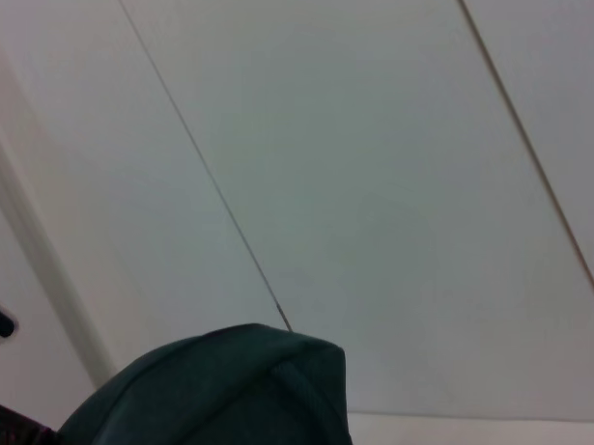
Estimate the true distance between the point at (30, 266) and the point at (543, 366). In m, please. Number only.
=> 1.157
Estimate the camera's range to the point at (400, 121). In m, please. Number only.
=> 0.475
how far away is the point at (104, 356) from the camera in this shot
In m, please. Number only.
=> 1.254
How far off is the point at (429, 79) from whoever took this picture (m)? Number only.
=> 0.443
